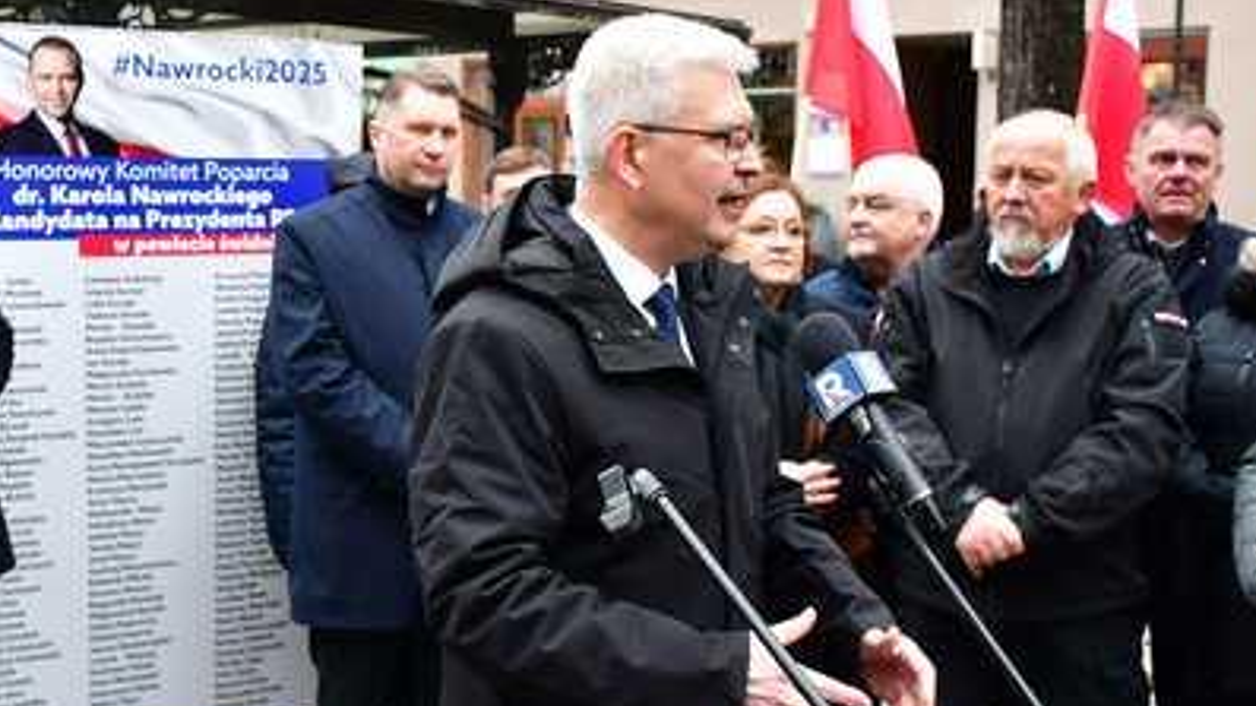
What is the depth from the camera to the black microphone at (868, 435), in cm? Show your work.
Opposite edges: (804, 322), (943, 531)
Real size across the view: about 41.7 cm
Size in pixels = sqrt((943 - 804)^2 + (531 - 322)^2) = 251 px
Focal length: about 1770 px
Distance = focal length * real size / size in pixels = 1770 * 41.7 / 251 = 294.1 cm
